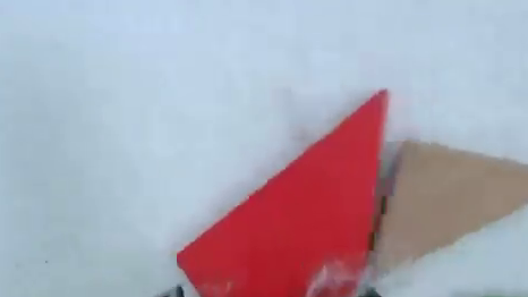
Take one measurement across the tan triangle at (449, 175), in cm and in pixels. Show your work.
Real size ~ 2.2 cm
Edge pixels: (432, 142), (477, 230)
Apparent size = sqrt((477 - 432)**2 + (230 - 142)**2) = 99 px
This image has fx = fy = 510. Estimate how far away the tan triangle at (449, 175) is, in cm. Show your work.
Depth = focal length * real size / apparent size = 510 * 2.2 / 99 = 11.3 cm
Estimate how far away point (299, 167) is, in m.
0.13
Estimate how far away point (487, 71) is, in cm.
11.5
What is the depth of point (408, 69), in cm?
12.0
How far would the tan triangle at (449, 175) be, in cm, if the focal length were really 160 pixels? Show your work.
Depth = focal length * real size / apparent size = 160 * 2.2 / 99 = 3.6 cm
